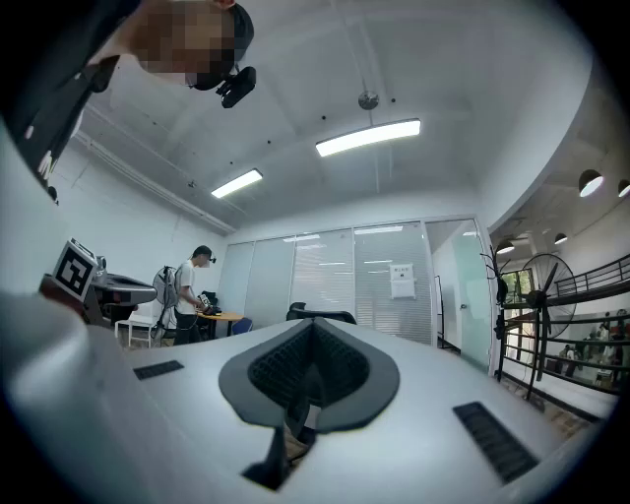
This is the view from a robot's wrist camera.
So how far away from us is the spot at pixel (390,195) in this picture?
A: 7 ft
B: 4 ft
A
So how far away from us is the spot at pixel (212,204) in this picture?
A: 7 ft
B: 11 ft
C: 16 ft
B
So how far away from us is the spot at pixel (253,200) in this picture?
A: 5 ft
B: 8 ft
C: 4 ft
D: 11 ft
D
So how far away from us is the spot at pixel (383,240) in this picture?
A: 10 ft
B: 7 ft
B
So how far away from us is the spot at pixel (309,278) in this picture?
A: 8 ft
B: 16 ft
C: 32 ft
A
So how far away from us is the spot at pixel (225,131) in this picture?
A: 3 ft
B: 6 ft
B
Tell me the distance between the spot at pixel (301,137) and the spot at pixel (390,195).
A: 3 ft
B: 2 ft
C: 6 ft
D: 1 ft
C
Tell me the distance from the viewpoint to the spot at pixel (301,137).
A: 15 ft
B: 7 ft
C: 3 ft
B
